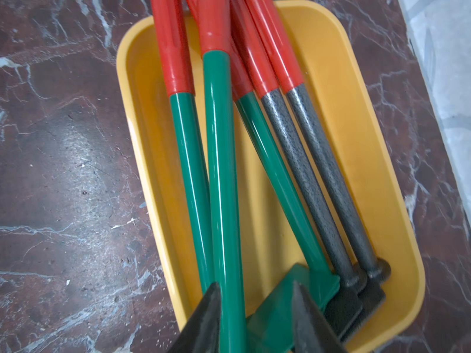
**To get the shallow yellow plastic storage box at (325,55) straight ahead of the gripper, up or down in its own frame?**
up

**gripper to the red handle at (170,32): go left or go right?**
left

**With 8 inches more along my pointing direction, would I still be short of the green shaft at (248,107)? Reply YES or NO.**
NO

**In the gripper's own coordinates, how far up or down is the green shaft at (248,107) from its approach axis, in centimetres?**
up: 5.9 centimetres

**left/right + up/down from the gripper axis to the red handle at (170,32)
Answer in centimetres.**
left: 7.5 centimetres / up: 11.6 centimetres

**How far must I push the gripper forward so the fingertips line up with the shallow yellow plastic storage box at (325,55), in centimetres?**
~23.6 centimetres

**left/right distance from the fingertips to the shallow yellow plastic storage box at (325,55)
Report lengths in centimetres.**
right: 8.9 centimetres

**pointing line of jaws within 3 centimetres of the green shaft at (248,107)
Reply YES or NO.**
NO

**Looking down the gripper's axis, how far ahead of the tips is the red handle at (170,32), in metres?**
~0.142 metres

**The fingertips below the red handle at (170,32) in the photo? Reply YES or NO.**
YES

